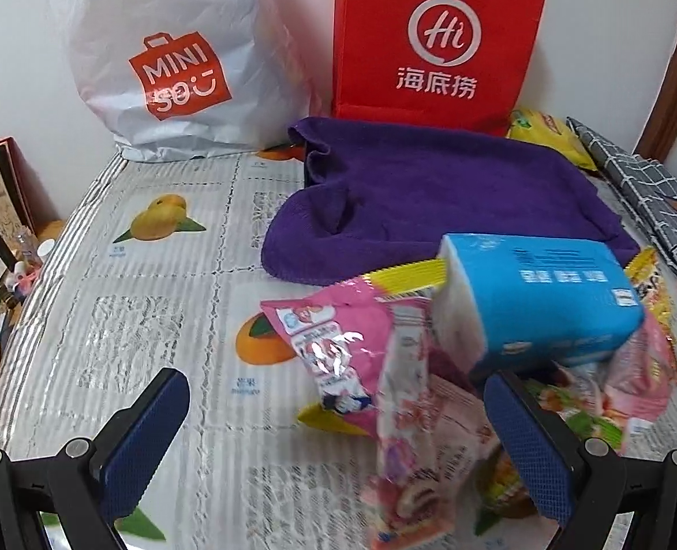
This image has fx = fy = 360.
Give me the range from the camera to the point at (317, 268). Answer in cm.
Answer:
The point at (317, 268) lies at roughly 24.0 cm from the camera.
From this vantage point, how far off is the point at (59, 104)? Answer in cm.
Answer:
Measured from the camera, the point at (59, 104) is 38.2 cm away.
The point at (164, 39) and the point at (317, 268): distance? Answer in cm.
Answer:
The point at (164, 39) and the point at (317, 268) sit about 25.9 cm from each other.
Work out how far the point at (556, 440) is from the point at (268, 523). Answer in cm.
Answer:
Straight-line distance, the point at (556, 440) to the point at (268, 523): 14.4 cm.
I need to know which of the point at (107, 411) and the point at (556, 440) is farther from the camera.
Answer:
Ranking the point at (107, 411) and the point at (556, 440) by depth, the farther comes out as the point at (107, 411).
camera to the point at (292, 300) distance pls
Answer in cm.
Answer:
Relative to the camera, the point at (292, 300) sits at a depth of 18.5 cm.
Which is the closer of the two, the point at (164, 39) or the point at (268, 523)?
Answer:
The point at (164, 39) and the point at (268, 523) differ in depth, and the closer of them is the point at (268, 523).
